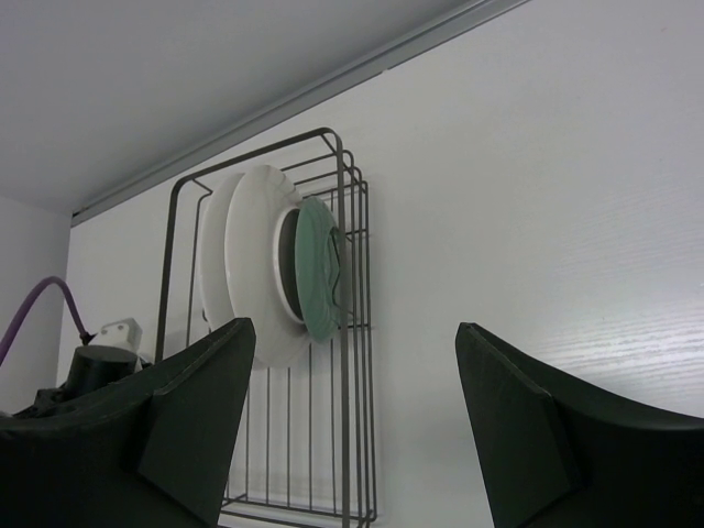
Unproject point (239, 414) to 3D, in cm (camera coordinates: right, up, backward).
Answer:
(-3.8, -4.5, -13.4)

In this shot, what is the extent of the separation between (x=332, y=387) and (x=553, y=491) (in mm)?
429

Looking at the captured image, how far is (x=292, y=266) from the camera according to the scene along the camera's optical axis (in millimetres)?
394

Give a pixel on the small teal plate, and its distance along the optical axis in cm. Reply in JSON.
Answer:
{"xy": [319, 271], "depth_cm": 39.8}

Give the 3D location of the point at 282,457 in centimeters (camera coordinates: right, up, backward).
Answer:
(-9.1, -21.9, -50.3)

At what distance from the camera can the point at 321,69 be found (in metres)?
0.617

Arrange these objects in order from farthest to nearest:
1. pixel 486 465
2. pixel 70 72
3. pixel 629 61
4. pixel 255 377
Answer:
pixel 70 72 → pixel 255 377 → pixel 629 61 → pixel 486 465

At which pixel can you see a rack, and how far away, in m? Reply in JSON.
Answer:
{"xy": [354, 326], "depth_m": 0.478}

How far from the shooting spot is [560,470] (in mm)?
75

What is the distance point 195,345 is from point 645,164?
0.426 m

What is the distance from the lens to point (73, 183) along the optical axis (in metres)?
0.841

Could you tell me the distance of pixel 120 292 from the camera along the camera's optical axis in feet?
2.421

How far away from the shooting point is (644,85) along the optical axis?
15.97 inches

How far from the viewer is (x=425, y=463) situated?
424 millimetres

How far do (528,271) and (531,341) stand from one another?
0.068 m

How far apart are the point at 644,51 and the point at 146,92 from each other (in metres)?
0.635

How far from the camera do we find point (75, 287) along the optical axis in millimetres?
817

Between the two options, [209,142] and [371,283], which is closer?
[371,283]

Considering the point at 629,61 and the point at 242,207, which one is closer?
the point at 242,207
